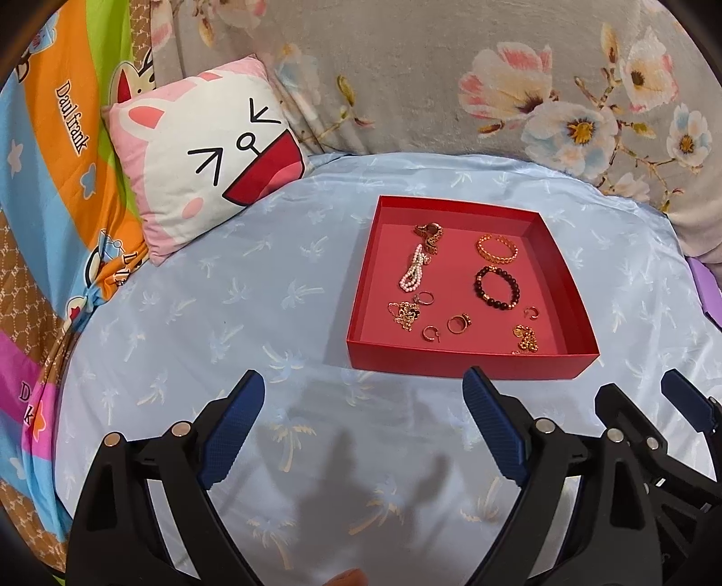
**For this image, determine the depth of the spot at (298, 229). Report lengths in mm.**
about 415 millimeters

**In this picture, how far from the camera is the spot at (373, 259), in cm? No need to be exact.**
about 34 centimeters

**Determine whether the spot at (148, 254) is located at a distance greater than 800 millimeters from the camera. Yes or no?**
no

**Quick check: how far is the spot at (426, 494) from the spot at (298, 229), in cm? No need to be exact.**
about 38 centimeters

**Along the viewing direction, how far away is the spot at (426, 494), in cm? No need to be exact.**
about 17 centimeters

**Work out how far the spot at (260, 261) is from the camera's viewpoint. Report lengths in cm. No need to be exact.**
about 37 centimeters

